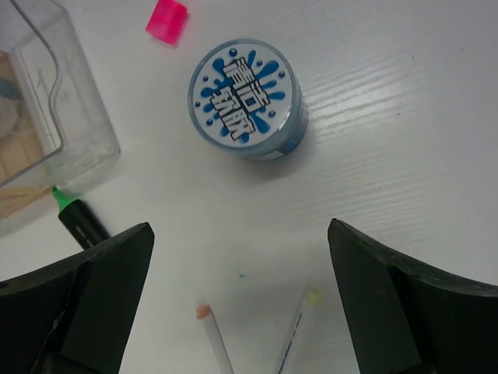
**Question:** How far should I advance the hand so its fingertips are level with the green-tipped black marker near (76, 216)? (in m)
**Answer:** 0.08m.

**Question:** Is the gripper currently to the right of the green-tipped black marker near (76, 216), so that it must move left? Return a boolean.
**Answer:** true

